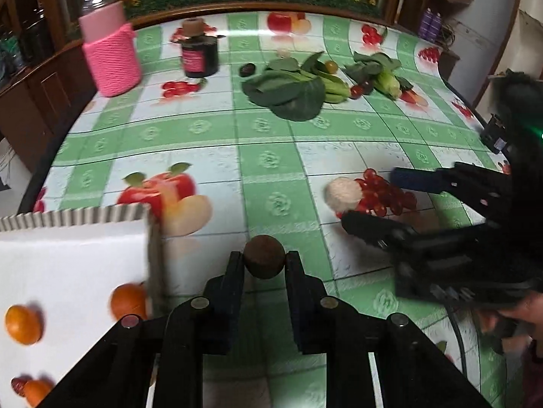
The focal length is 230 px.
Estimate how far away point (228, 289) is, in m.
0.084
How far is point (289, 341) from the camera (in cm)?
13.3
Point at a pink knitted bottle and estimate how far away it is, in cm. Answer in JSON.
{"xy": [109, 50], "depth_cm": 22.3}
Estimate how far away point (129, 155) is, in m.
0.217
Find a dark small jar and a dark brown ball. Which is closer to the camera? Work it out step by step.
Dark small jar: pixel (199, 49), depth ≈ 27.5 cm
Dark brown ball: pixel (263, 253), depth ≈ 11.4 cm
Compare the depths: 11.4 < 27.5
Closer to the camera: dark brown ball
